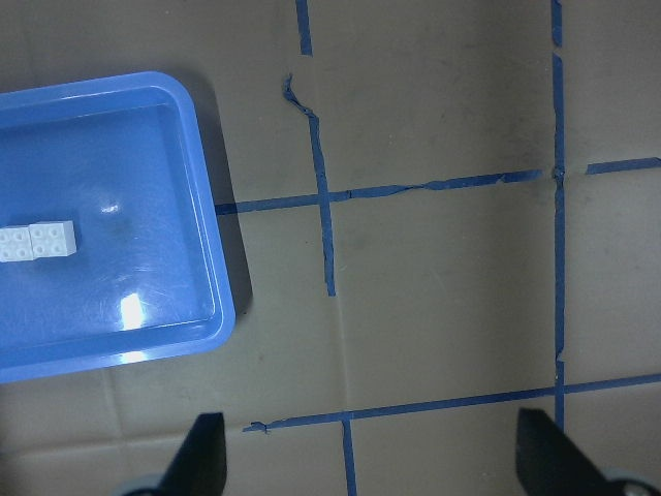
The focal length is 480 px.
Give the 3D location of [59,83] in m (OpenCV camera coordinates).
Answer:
(-0.253, -0.153, 0.443)

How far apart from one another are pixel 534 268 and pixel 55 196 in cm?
48.4

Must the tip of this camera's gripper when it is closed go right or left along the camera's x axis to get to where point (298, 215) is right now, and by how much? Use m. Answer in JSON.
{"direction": "left", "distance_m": 0.045}

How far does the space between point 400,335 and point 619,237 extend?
247 millimetres

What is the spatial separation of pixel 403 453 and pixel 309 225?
27.7cm

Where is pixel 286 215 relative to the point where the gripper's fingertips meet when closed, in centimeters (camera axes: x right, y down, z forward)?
(-5.7, -9.0, 31.5)

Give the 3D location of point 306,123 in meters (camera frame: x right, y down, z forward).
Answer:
(-0.025, -0.119, 0.458)

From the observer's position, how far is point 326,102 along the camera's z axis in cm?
45.5

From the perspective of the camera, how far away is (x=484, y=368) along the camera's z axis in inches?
20.39

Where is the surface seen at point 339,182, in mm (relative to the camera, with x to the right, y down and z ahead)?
(6, -64, 471)

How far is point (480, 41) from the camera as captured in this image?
0.449 metres

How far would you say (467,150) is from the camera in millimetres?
470

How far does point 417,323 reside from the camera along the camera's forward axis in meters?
0.505

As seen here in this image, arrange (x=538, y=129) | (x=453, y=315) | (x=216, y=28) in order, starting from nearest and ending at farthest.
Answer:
(x=216, y=28), (x=538, y=129), (x=453, y=315)

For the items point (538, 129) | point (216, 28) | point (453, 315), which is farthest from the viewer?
point (453, 315)

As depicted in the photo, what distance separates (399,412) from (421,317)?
111 millimetres

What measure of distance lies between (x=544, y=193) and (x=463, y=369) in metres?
0.202

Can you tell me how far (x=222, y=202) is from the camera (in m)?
0.471

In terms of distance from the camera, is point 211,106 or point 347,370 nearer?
point 211,106

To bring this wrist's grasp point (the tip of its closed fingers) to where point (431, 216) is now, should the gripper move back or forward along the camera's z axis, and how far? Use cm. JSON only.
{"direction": "forward", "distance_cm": 32.1}

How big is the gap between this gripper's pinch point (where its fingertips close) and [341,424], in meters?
0.389

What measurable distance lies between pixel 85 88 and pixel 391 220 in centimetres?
30.2

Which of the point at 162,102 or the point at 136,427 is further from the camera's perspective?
the point at 136,427

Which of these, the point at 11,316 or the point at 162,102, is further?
the point at 11,316

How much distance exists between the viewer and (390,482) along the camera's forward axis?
54.3cm

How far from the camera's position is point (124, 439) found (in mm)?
522

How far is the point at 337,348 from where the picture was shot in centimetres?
50.7
